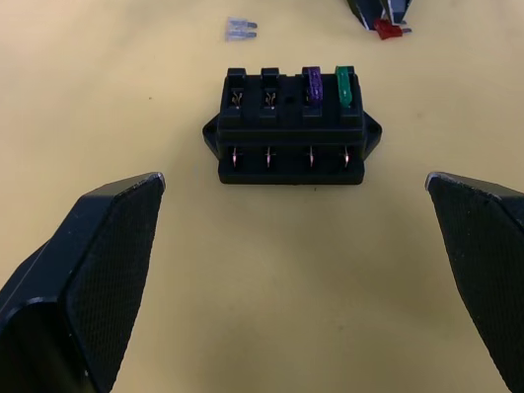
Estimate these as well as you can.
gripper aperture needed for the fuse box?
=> Approximately 4.5 cm
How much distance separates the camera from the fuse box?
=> Approximately 14.9 cm
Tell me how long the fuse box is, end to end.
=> Approximately 7.7 cm
